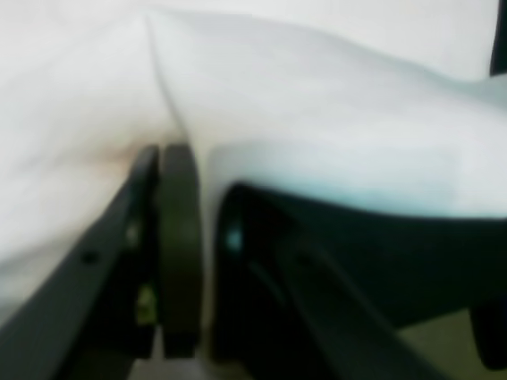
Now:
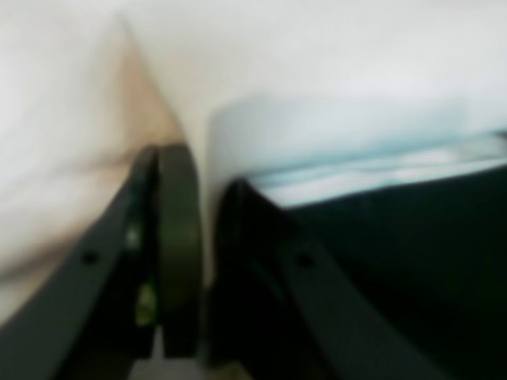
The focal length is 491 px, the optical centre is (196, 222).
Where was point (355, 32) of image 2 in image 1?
out of view
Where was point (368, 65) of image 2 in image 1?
out of view
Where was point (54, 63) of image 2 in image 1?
out of view
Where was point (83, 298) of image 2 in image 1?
on the gripper
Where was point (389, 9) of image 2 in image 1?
out of view
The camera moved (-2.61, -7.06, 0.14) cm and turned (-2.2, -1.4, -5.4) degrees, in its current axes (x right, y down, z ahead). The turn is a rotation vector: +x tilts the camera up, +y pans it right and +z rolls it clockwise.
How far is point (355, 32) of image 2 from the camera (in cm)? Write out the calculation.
In image 1: out of view, so can't triangulate
Depth by eye ≈ 12.1 cm
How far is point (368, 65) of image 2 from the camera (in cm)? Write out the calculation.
In image 1: out of view, so can't triangulate
Depth by eye ≈ 12.1 cm
